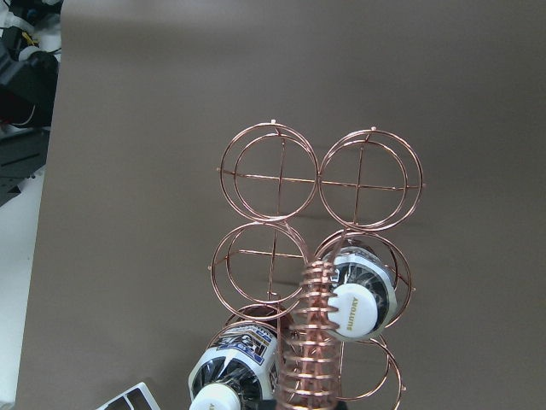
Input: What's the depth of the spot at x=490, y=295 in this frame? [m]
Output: about 0.481 metres
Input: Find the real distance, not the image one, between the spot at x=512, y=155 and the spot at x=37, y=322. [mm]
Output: about 678 millimetres
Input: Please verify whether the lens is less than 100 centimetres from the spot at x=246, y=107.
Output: yes
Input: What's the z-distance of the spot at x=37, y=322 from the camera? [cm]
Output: about 57.4 centimetres
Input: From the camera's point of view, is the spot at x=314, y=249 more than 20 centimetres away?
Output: yes
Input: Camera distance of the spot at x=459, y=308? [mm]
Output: about 486 millimetres
